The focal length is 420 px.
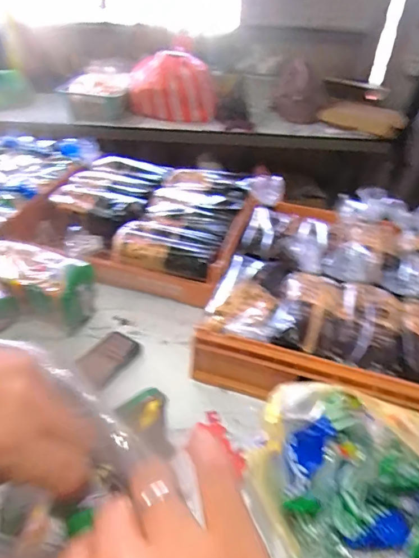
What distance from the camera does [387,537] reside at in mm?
518

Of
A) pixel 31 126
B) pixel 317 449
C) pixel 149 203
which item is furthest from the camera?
pixel 31 126

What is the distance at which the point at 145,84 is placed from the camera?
219.5cm

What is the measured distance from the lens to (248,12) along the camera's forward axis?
7.195ft

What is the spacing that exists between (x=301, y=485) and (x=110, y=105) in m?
2.040

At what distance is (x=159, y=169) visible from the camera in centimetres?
129.7

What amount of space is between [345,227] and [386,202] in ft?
0.359

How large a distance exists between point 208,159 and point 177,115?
0.304 m

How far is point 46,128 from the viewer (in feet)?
6.766

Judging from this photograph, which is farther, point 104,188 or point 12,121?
point 12,121

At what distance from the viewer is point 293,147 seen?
230.0cm

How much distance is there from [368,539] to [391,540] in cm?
2.5

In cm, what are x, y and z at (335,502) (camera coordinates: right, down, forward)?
(16.0, 28.5, 56.9)

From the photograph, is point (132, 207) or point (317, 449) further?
point (132, 207)

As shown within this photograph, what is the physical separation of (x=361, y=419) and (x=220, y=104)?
7.445 ft

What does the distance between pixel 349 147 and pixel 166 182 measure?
1342 millimetres

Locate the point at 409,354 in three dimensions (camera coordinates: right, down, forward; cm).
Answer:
(33.4, 12.4, 74.0)

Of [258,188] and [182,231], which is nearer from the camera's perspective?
[182,231]

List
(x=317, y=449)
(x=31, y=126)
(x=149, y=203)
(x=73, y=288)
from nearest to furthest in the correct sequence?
(x=317, y=449) < (x=73, y=288) < (x=149, y=203) < (x=31, y=126)

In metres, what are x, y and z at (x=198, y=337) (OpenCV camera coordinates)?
(-0.020, 0.099, 0.736)

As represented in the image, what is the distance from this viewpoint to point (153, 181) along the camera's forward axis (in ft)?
4.002

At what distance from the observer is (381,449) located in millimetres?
543

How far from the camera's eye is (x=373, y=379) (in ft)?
2.236
